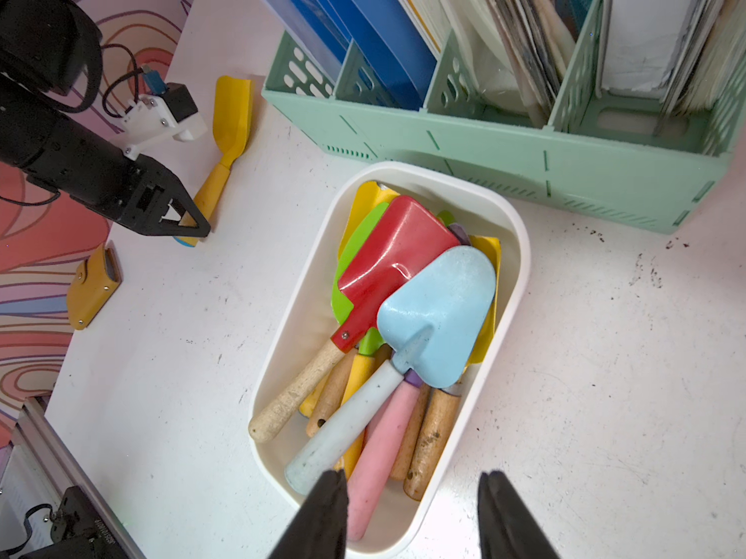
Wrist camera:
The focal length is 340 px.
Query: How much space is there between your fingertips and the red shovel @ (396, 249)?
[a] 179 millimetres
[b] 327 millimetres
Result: a
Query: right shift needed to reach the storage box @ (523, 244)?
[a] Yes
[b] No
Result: a
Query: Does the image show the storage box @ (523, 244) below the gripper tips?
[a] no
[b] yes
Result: a
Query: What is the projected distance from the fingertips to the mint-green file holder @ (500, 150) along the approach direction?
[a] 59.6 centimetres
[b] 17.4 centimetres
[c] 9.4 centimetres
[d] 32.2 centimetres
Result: b
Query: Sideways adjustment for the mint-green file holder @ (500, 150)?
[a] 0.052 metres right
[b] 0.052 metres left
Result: a
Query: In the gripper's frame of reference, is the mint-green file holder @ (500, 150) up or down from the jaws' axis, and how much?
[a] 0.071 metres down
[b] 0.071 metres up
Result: b
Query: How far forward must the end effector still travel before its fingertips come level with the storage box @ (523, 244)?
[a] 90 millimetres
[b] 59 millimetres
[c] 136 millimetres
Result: c
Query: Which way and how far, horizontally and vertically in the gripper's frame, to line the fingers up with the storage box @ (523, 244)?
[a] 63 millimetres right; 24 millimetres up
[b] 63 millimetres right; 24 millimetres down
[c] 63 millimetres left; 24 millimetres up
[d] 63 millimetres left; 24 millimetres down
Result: a
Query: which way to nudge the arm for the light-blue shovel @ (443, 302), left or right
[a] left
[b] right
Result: b
